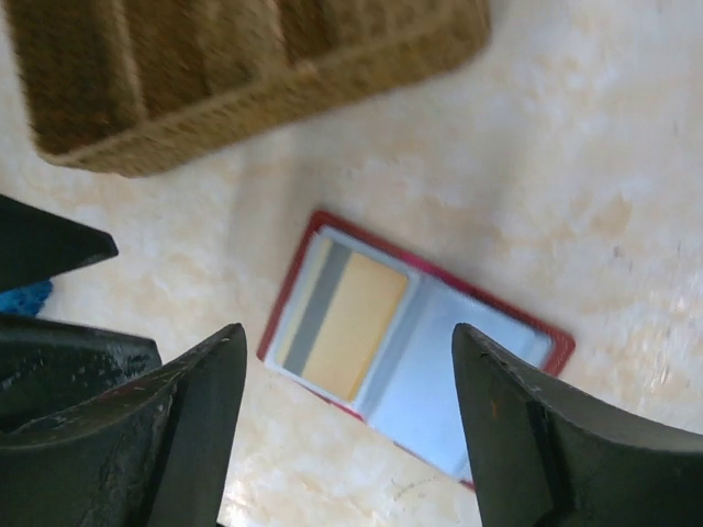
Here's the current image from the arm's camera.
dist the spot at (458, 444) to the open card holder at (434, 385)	35 mm
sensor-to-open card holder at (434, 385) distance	259 mm
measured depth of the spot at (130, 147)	260 mm
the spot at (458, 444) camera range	258 mm
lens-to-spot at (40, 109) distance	278 mm
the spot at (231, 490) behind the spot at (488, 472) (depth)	226 mm
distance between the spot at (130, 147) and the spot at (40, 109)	69 mm
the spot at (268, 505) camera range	322 mm
